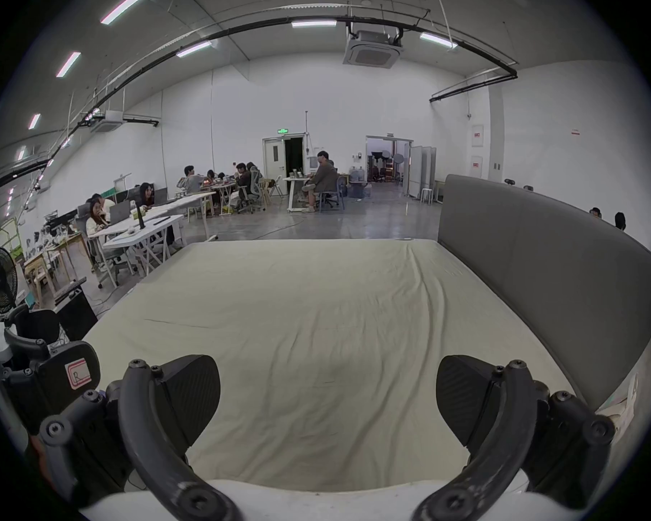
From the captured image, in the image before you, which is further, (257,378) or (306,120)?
(306,120)

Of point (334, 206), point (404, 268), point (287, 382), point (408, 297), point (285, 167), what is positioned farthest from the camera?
point (285, 167)

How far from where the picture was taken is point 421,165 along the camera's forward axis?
558.9 cm

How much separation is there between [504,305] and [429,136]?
297.62 inches

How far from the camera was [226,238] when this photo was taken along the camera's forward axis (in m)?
3.04

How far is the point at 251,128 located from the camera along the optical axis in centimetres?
578.3

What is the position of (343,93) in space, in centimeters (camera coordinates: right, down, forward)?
(59.8, -554.2, 532.0)

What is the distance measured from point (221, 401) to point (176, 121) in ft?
30.73

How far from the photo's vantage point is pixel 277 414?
1.290 ft

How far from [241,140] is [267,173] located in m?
1.57

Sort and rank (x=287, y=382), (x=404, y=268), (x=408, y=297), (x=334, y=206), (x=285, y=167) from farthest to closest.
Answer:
(x=285, y=167) → (x=334, y=206) → (x=404, y=268) → (x=408, y=297) → (x=287, y=382)

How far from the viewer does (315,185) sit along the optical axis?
399.4 centimetres

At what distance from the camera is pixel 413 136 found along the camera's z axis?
5911mm

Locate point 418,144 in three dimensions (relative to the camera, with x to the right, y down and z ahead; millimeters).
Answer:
(3287, -4121, 6019)

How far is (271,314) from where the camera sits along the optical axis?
730mm

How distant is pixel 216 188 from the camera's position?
4.26 metres

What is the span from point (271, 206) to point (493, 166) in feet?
24.50

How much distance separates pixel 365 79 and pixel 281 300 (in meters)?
7.72

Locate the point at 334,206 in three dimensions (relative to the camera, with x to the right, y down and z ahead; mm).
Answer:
(215, -1348, 4992)

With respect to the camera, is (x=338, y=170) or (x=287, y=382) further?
(x=338, y=170)

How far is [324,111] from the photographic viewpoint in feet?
18.42

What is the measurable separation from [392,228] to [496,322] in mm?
3096

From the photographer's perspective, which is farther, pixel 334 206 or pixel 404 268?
pixel 334 206
